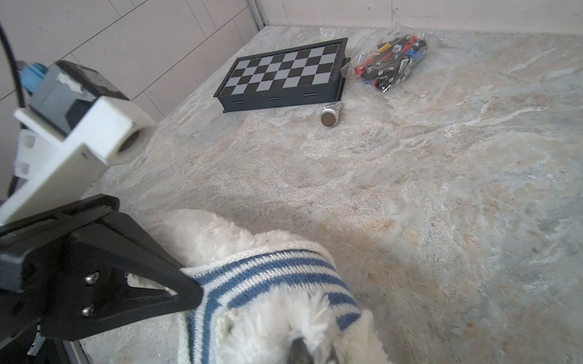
Q1. Measure the straight-line distance from the blue-and-white striped shirt at (270, 274) to point (257, 108). Use m.
A1. That's roughly 0.419 metres.

Q2. How distant is point (66, 139) from point (196, 323), in m?
A2. approx 0.125 metres

Q3. Camera-to-point (212, 227) range, in m?
A3. The depth is 0.204 metres.

Q4. What's the camera's distance to the blue-and-white striped shirt at (270, 274), in m?
A4. Maybe 0.152 metres.

Q5. Estimate depth: point (316, 51). Use m.
A5. 0.509 metres or so.

